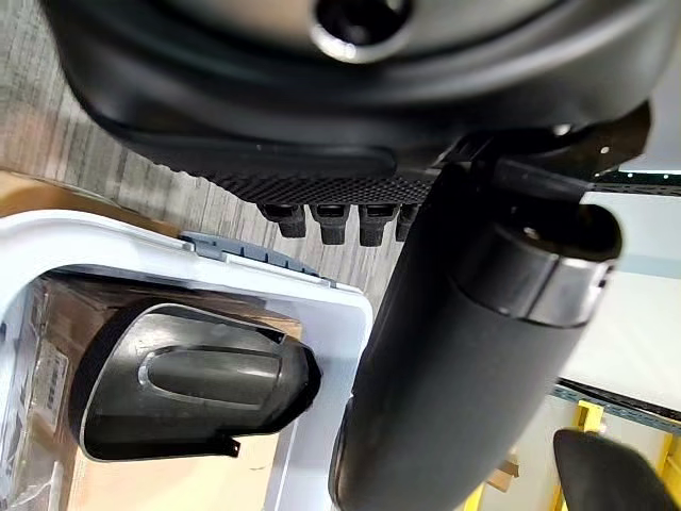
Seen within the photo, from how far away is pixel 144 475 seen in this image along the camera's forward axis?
0.971 ft

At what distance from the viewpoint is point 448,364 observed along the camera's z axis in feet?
0.239

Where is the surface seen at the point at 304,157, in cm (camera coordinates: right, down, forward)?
(-1.0, -2.2, 6.3)

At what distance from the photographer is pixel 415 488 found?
9.4cm

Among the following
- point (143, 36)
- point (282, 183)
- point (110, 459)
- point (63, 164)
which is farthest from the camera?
point (63, 164)

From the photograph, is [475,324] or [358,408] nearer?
[475,324]

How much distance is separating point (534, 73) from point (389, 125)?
0.021 metres

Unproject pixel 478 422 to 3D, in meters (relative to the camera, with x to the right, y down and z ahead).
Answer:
(0.029, 0.036, 0.078)

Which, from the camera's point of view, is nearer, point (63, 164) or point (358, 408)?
point (358, 408)

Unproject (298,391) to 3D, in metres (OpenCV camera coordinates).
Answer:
(-0.082, 0.168, 0.454)

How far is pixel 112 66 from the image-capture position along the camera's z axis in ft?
0.155

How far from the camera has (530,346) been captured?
0.066m

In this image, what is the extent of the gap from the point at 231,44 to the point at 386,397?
0.268 feet

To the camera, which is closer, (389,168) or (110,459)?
(389,168)

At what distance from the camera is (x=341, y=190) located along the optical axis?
103mm

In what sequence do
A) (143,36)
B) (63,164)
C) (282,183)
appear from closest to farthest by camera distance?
(143,36) < (282,183) < (63,164)

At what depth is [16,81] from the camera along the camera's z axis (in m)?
0.439

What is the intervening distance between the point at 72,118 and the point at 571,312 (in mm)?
704

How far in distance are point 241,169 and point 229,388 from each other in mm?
344

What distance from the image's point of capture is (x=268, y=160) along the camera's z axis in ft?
0.211

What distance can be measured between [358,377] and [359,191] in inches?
2.24

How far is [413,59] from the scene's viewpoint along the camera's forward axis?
45 mm

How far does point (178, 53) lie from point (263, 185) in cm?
4.7
